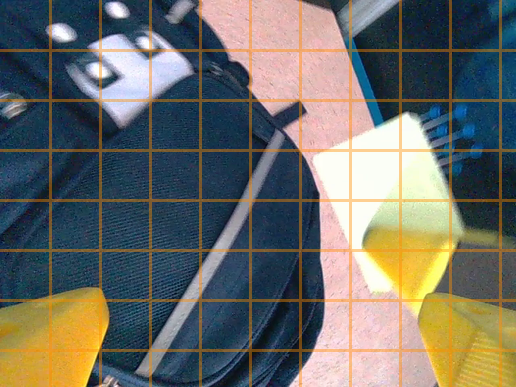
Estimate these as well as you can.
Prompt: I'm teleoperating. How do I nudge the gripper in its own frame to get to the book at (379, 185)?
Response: right: 6.0 centimetres / up: 0.3 centimetres / forward: 8.0 centimetres

